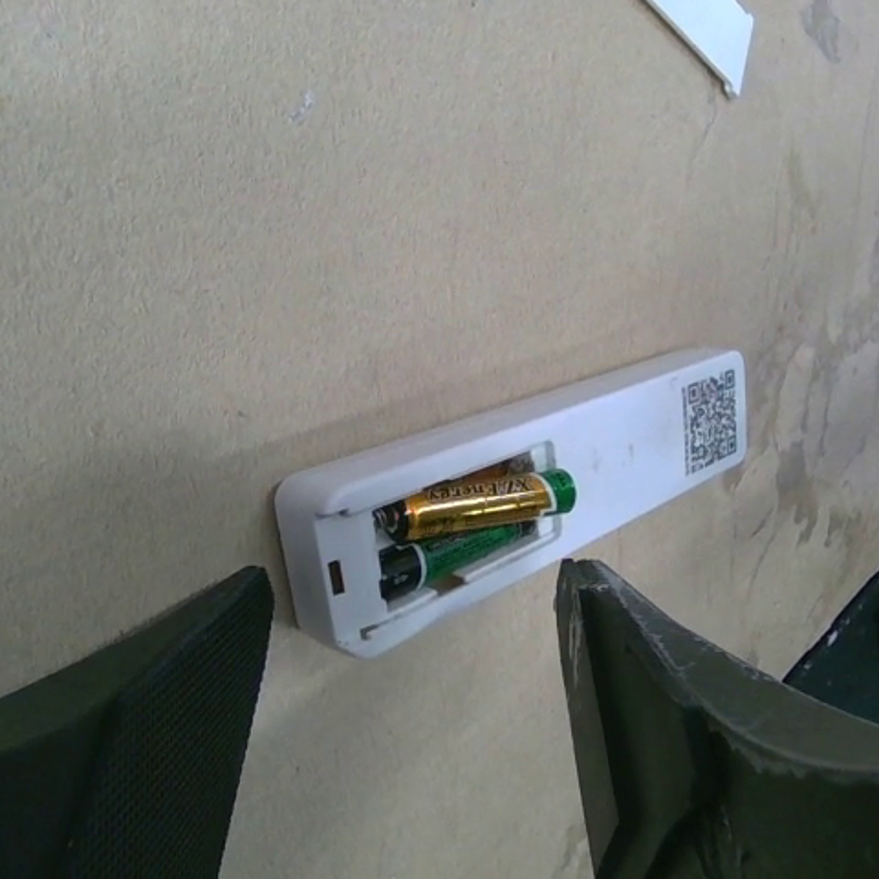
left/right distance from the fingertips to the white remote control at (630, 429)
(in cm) 4.9 cm to the right, roughly.
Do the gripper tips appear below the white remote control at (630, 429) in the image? Yes.
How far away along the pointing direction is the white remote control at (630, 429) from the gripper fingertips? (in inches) 2.1 in more.
